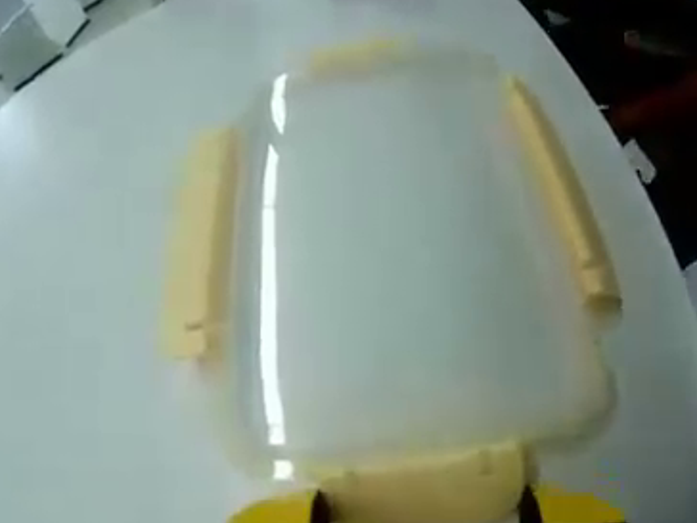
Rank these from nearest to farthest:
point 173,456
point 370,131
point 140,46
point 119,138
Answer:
point 173,456, point 370,131, point 119,138, point 140,46

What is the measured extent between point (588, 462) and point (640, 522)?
0.107 feet

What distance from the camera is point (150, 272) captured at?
0.18 metres

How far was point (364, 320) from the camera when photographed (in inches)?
5.74

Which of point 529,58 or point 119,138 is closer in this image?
point 529,58

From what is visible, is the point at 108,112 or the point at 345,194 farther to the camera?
the point at 108,112

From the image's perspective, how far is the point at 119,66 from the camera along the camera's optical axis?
1.026 ft

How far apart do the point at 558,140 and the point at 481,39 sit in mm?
98

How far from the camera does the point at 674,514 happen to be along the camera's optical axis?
0.281 ft

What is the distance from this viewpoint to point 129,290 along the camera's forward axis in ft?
0.58

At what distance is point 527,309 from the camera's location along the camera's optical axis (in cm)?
13.6

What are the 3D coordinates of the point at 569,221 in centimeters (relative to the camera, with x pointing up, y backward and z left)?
(1.7, -13.8, -8.4)

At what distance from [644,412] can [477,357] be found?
0.07m

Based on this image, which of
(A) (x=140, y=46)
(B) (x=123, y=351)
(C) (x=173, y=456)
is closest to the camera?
(C) (x=173, y=456)

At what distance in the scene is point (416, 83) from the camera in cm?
20.3

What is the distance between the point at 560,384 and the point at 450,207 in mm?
82

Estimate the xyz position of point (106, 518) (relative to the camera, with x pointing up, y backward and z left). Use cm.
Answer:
(-10.6, -12.9, 11.5)

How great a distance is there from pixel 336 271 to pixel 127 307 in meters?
0.11

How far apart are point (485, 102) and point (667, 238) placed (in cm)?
11.2

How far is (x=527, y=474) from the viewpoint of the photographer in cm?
10.5

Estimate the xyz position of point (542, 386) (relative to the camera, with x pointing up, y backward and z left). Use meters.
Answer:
(-0.042, -0.122, -0.066)

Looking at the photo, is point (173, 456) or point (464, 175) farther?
point (464, 175)

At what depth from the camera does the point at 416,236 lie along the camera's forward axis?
0.16 meters
